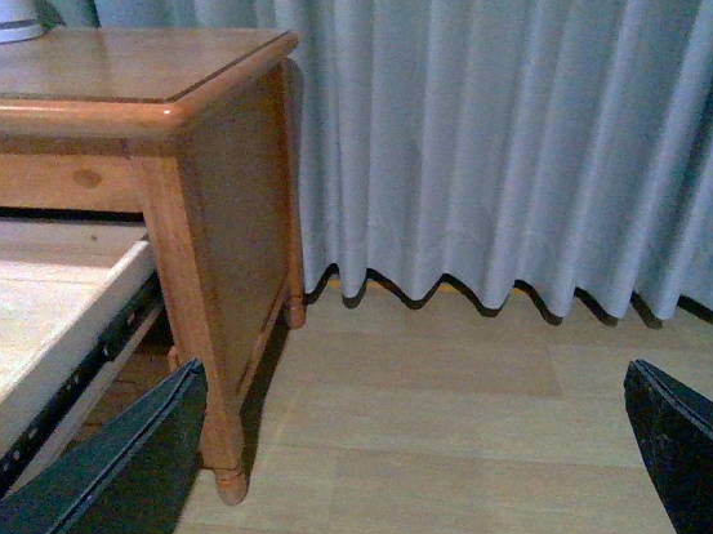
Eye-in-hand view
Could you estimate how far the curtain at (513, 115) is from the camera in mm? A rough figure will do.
804 mm.
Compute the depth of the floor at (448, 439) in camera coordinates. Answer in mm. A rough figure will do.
754 mm.
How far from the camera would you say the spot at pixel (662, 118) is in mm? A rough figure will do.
776 mm.
